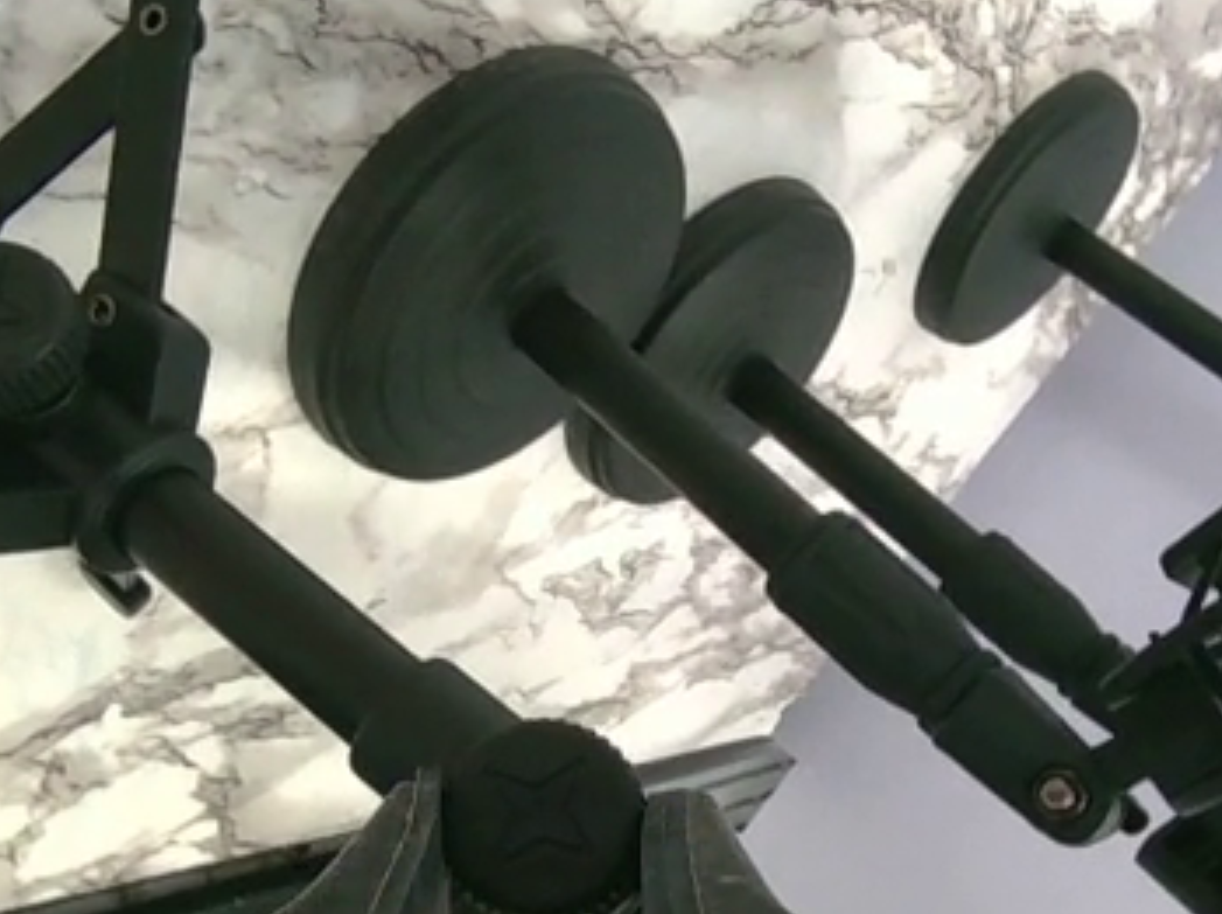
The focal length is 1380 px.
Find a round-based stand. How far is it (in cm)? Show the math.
Position in the image: (530, 180)
Opposite edges: (329, 439), (636, 89)
Span in pixels = √((636 − 329)² + (439 − 89)²) = 466 px
Actual span ≈ 10.4 cm
Distance from the camera = focal length × actual span / span in pixels = 1380 × 10.4 / 466 = 30.8 cm
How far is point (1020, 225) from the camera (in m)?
0.497
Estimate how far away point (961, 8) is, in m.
0.398
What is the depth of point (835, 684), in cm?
81.7
